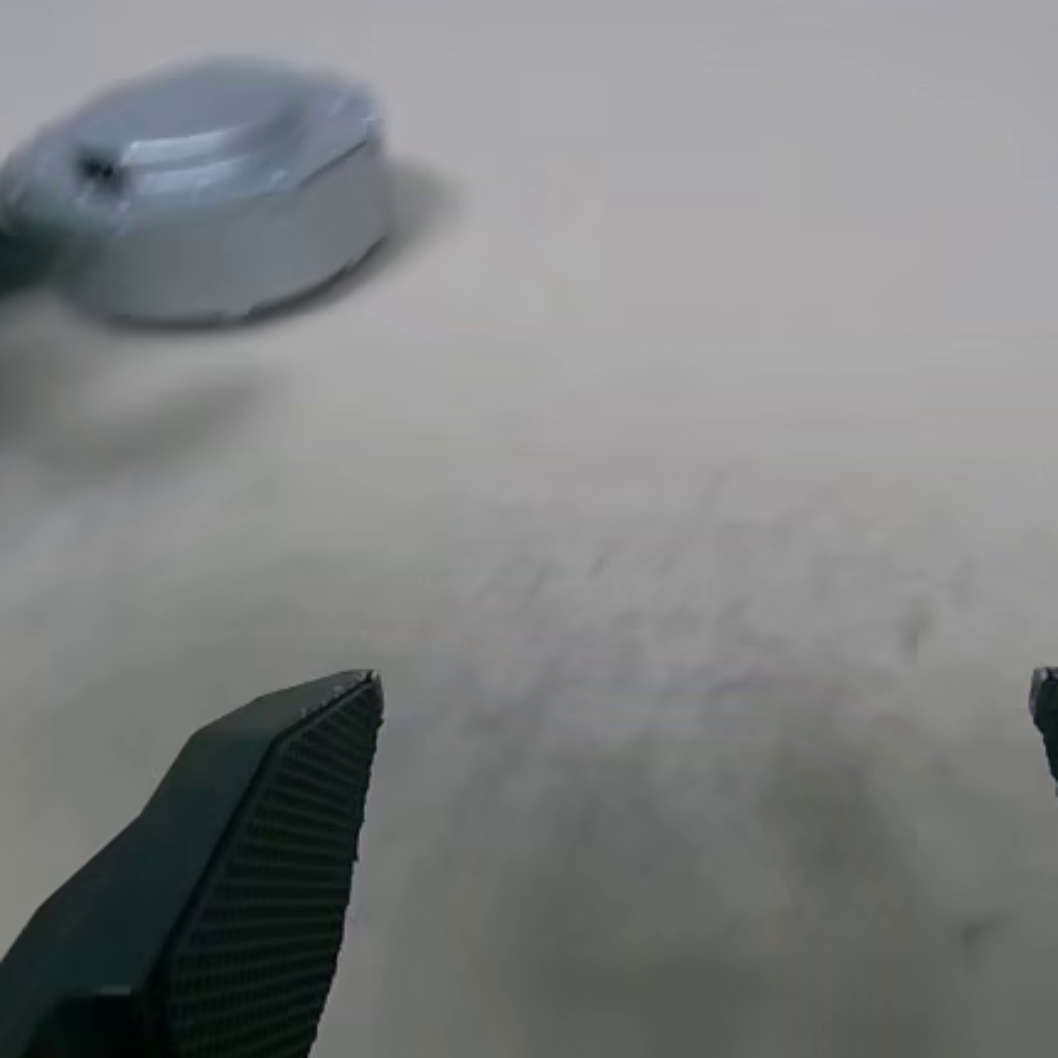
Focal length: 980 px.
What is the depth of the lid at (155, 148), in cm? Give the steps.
True span: about 9.0 cm
Edges: (2, 186), (370, 97)
Span in pixels = sqrt((370 - 2)^2 + (186 - 97)^2) = 379 px
Depth = focal length * true span / span in pixels = 980 * 9.0 / 379 = 23.3 cm
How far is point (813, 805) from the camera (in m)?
0.132
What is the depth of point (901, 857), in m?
0.124
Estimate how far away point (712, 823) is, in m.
0.132
